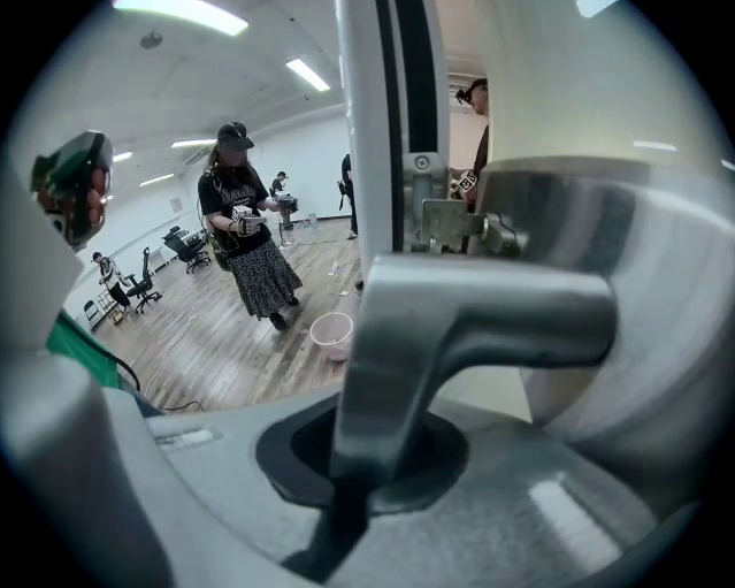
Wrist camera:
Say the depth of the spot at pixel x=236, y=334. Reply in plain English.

Around 4.7 feet.

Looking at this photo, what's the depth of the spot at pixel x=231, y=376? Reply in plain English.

Roughly 3.5 feet.

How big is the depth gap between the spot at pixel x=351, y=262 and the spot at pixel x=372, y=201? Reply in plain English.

Roughly 7.2 feet.

